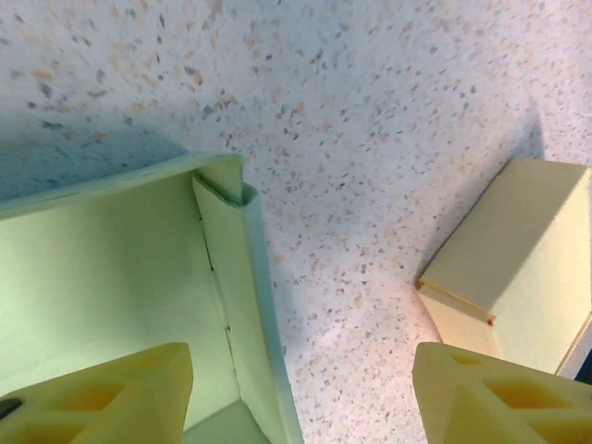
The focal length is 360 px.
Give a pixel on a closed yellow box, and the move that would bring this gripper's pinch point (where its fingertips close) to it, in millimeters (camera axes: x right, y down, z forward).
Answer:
(517, 268), offset (104, -14, 79)

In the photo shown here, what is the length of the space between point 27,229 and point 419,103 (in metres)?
0.152

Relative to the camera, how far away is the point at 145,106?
0.099 m

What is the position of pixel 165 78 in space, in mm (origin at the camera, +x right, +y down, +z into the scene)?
(-37, -41, 100)

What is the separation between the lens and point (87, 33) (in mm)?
87

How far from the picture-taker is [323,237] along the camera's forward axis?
5.92 inches

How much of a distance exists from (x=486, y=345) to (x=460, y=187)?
0.084 metres

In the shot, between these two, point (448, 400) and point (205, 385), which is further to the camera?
point (205, 385)

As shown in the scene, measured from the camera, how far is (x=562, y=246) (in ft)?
0.639

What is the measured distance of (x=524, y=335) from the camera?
196 millimetres

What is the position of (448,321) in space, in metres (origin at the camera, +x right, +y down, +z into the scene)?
(0.081, 0.052, 0.194)

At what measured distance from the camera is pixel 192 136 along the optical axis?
109mm

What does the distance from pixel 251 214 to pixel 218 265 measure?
0.136 feet

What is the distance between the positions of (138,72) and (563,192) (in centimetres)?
20.3

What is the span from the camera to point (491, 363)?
2.97 inches

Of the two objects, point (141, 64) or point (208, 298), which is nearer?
point (141, 64)

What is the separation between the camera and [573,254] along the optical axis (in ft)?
0.683
